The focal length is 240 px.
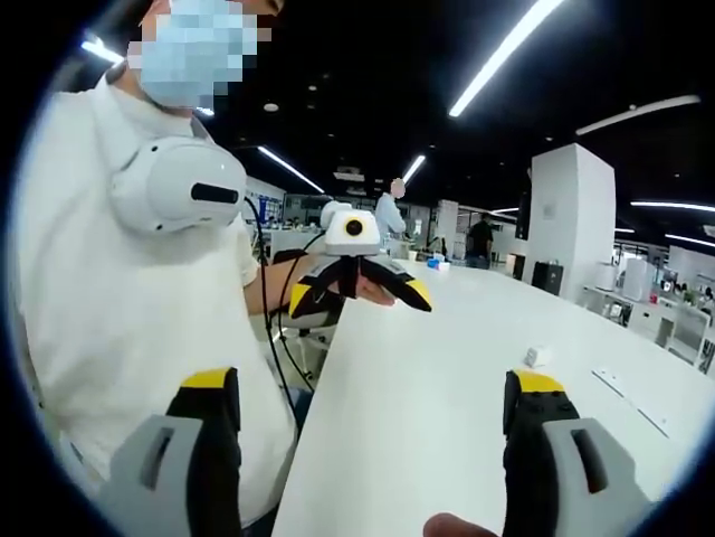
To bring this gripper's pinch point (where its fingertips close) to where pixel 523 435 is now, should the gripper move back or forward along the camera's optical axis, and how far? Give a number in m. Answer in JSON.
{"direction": "back", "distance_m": 0.071}

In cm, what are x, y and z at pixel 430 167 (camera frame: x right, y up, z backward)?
(123.0, 211.8, -441.3)

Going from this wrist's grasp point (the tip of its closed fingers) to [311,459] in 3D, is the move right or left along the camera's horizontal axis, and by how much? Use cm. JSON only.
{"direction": "left", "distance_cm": 7.2}

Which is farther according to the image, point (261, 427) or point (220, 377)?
point (261, 427)

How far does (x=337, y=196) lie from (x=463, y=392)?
5.208 meters

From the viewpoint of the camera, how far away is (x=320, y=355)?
151.5 cm

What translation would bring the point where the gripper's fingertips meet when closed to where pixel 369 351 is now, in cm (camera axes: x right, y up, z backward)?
(-1.5, -9.9, -29.8)

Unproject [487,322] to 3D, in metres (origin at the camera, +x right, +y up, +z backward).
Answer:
(0.349, -0.158, -0.631)

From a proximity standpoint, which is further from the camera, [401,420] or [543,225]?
[543,225]

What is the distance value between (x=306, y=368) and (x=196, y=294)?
4.618ft

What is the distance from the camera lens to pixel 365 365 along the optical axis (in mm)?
379

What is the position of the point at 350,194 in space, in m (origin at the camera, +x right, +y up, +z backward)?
(-0.466, 1.710, -5.092)

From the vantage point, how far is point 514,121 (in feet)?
7.133

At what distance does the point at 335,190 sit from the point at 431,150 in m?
2.363

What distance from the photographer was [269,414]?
22.0 centimetres

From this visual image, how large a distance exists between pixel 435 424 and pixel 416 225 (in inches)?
206.60

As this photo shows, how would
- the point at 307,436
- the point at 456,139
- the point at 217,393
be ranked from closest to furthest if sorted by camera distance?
the point at 217,393 < the point at 307,436 < the point at 456,139

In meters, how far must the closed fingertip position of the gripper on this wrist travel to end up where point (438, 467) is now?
0.168

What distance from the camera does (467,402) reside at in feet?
0.940

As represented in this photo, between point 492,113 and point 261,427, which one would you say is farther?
point 492,113

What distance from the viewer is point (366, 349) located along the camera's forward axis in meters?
0.435

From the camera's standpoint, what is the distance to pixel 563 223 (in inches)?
87.42

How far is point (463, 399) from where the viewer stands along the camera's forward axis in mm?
292

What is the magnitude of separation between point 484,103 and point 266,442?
10.602 ft

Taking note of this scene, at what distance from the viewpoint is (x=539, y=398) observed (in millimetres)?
71

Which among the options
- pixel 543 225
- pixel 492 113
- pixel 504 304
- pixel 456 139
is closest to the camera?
pixel 504 304

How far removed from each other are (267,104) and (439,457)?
145.13 inches
